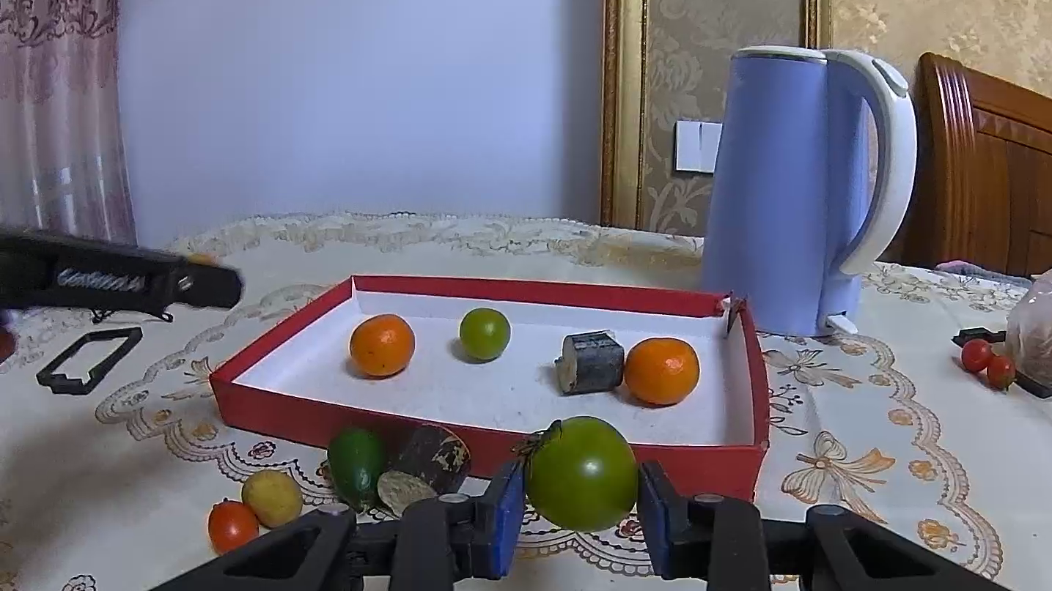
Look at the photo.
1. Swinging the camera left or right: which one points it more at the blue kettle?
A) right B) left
A
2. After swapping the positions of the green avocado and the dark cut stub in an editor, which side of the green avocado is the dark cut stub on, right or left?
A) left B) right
A
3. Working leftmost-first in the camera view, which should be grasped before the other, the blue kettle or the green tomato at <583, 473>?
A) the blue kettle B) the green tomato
B
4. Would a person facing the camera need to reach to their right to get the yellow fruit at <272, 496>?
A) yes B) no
A
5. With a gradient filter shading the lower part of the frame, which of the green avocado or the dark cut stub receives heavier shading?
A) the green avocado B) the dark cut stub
A
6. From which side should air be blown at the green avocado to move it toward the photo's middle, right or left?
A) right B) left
B
